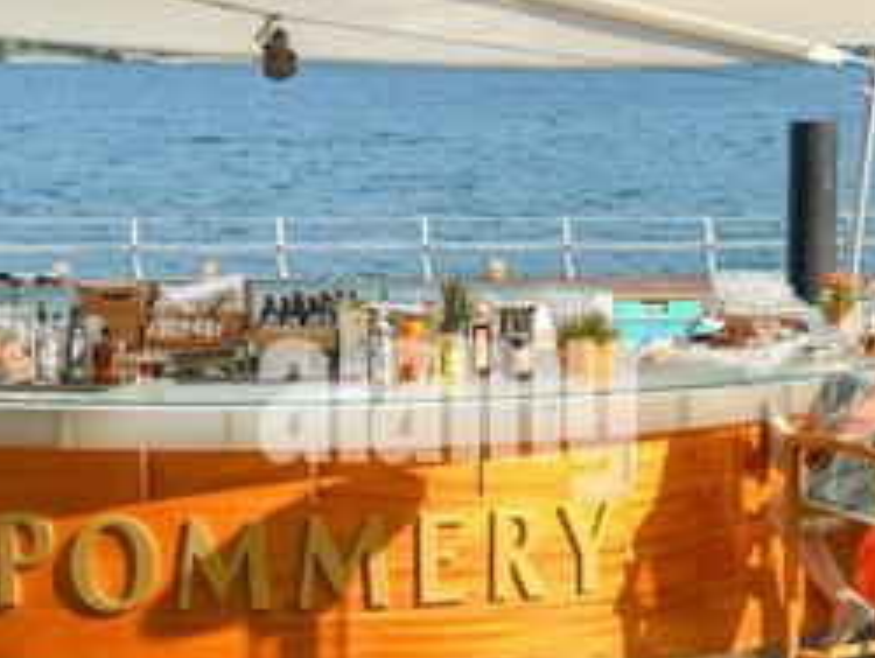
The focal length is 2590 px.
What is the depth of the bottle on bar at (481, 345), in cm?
796.3
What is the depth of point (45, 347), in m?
7.848
